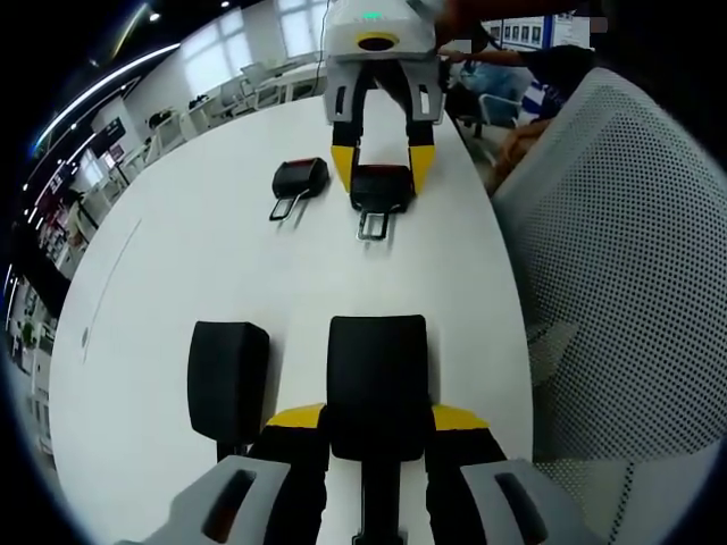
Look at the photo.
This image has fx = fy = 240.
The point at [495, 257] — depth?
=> 171 millimeters
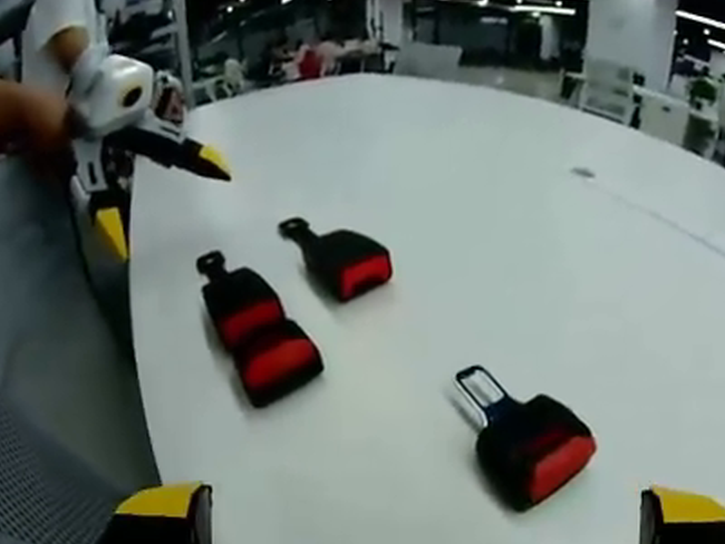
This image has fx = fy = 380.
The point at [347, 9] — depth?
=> 4725 millimeters
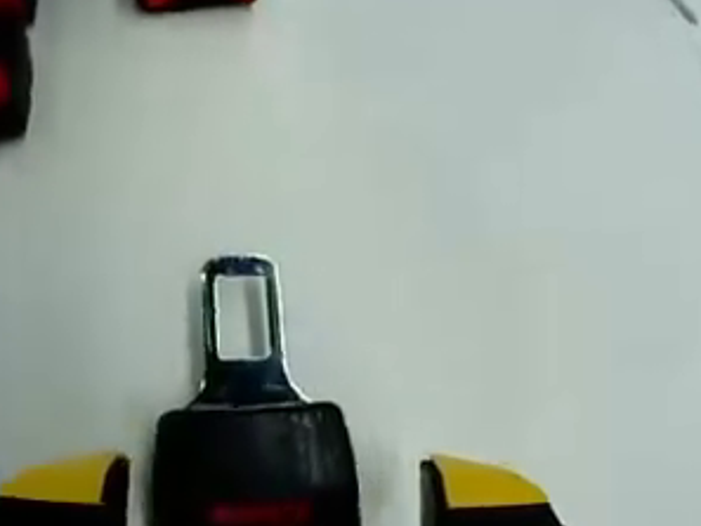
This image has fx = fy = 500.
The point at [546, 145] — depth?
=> 220 millimeters
